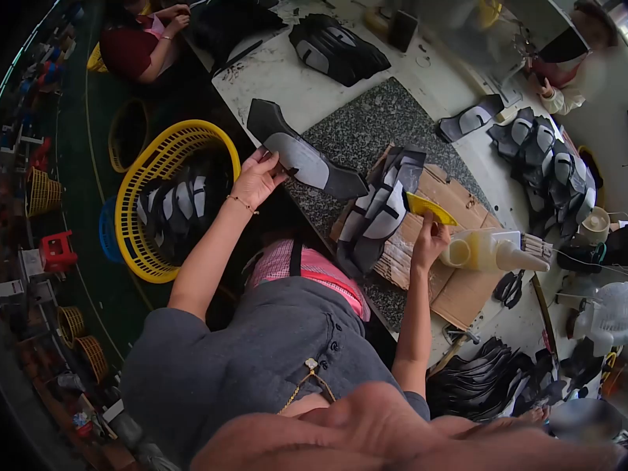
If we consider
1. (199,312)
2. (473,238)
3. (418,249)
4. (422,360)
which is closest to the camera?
(199,312)

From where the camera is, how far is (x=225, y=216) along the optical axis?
1.239 feet

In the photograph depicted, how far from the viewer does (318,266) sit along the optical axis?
50.8cm

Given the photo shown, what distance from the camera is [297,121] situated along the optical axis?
0.57 metres

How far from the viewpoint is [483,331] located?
55.5 centimetres

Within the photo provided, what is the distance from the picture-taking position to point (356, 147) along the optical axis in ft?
1.83

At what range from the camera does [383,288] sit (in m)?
0.58

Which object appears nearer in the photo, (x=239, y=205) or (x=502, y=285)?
(x=239, y=205)

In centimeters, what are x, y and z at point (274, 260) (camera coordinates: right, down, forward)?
(-9.0, 5.6, 53.6)

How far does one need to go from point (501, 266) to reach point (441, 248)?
0.17m

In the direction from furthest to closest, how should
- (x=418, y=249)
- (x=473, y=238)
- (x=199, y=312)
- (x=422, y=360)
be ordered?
(x=473, y=238) → (x=418, y=249) → (x=422, y=360) → (x=199, y=312)

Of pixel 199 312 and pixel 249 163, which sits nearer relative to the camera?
pixel 199 312

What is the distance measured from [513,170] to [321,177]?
0.57 metres

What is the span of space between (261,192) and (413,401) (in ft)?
1.38

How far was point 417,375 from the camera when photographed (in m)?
0.34

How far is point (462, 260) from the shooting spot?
0.50 m

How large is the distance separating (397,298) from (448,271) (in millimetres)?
155

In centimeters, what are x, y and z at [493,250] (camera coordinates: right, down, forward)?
(39.9, 3.4, 43.0)

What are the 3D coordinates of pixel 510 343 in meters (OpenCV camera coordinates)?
(0.636, 0.360, 0.532)

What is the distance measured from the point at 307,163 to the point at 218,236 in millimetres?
197

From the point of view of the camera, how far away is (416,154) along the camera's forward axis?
1.733ft

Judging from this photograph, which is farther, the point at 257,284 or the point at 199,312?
the point at 257,284

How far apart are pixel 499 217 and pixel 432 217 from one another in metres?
0.31
